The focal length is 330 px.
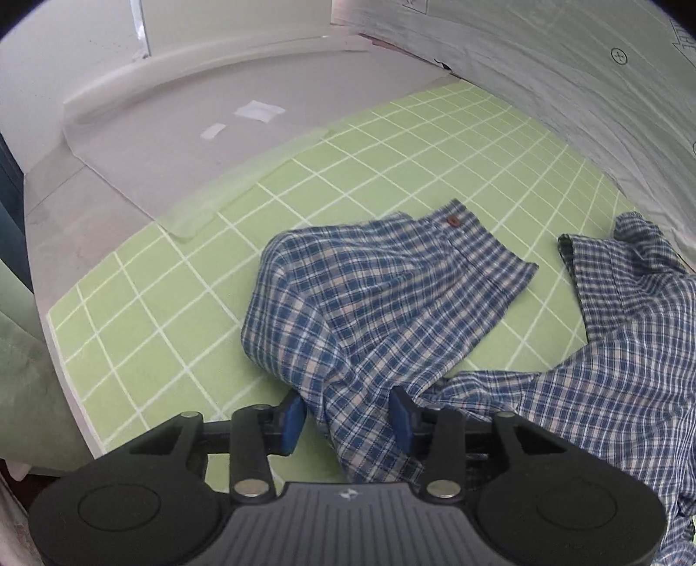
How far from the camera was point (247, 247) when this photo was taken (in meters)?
0.237

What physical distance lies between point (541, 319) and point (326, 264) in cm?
18.3

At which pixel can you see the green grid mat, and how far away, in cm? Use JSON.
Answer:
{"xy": [174, 313], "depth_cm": 20.8}

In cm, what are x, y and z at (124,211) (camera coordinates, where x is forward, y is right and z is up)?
(24.8, -21.4, 10.2)

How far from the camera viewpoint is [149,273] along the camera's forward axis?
0.221m

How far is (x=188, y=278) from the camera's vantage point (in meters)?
0.222

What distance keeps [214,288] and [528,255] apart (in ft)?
0.882

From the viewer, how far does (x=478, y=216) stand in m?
0.275

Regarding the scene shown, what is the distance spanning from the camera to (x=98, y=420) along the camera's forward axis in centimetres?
16.8

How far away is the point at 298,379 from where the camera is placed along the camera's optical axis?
0.152m

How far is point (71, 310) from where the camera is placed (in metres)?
0.200

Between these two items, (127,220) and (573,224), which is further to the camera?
(573,224)

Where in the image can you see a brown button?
(452, 220)

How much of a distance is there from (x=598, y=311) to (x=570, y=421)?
5.47 inches

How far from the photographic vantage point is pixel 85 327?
0.195 meters

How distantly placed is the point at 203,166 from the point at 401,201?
0.651 ft

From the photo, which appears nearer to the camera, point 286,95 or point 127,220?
point 127,220

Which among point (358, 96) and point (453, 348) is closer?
point (453, 348)

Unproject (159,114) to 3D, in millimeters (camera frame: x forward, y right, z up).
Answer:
(329, -258, 280)
